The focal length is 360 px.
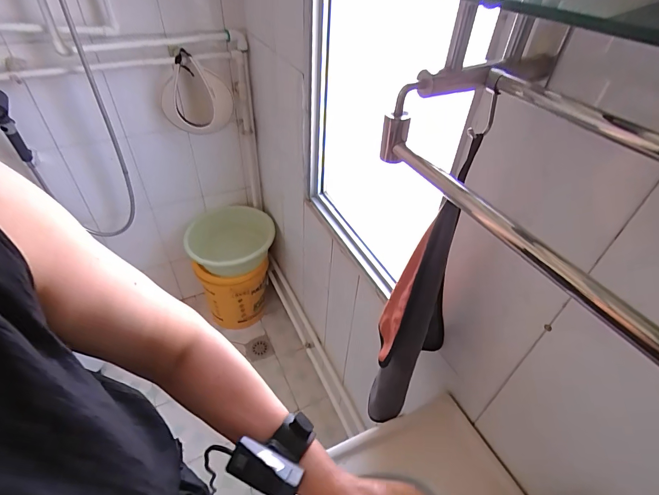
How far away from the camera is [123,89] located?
42.26 inches

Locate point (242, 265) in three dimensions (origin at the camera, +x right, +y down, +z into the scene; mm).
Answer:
(-340, 69, 1403)

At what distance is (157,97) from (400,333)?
3.446ft

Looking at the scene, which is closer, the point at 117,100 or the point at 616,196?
the point at 616,196

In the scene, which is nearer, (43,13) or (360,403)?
(43,13)

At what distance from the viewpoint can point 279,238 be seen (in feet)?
5.104

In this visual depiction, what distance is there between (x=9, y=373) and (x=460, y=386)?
63.9 cm

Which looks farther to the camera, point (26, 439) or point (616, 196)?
point (616, 196)

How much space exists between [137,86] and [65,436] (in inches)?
44.56

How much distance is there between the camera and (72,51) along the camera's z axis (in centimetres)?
92.1

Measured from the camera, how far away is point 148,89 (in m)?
1.087

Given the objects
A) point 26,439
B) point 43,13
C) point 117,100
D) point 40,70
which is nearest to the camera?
point 26,439

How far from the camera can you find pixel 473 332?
628mm

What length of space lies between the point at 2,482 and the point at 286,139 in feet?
3.748

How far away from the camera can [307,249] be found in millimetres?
1482

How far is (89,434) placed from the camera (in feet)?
0.713

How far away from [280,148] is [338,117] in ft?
0.749

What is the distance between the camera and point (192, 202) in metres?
1.400

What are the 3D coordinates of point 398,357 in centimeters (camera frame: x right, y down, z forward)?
(10.3, 16.5, 54.0)

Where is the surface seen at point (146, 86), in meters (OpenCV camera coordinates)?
(-0.549, -0.481, 1.078)

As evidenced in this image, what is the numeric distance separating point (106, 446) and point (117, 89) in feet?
3.759

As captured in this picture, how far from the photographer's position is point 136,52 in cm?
100.0

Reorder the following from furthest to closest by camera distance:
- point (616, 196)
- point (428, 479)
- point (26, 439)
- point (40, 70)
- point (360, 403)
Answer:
1. point (360, 403)
2. point (40, 70)
3. point (428, 479)
4. point (616, 196)
5. point (26, 439)
